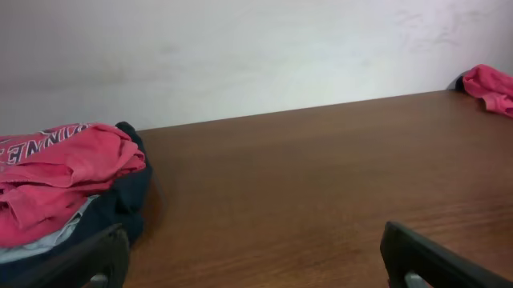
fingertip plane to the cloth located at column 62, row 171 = 16.7 centimeters
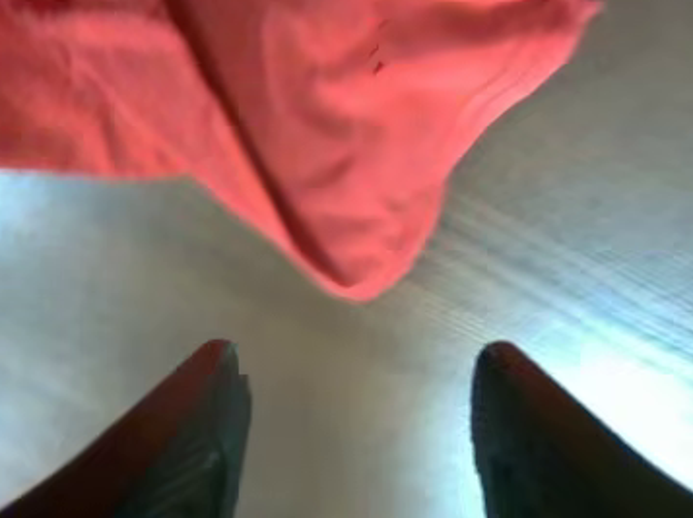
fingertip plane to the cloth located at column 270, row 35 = 17.8 centimeters
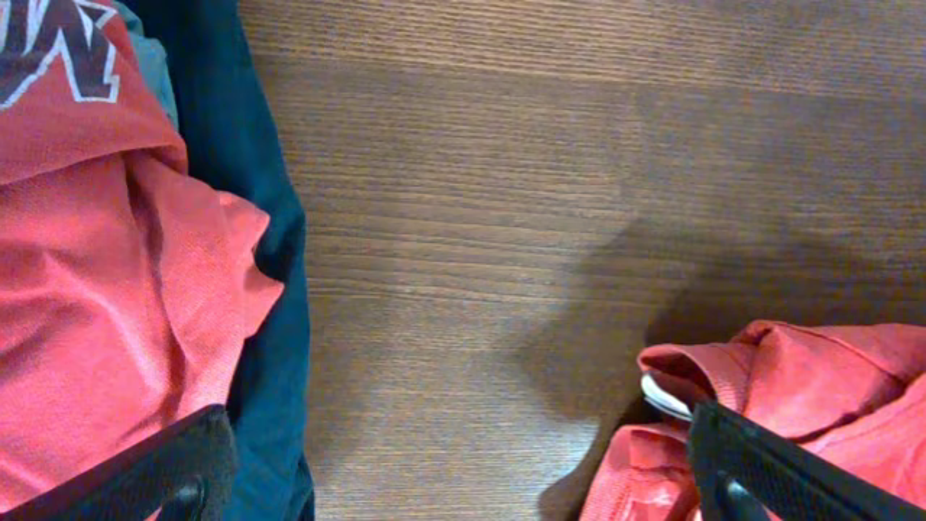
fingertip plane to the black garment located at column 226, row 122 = 10.3 centimeters
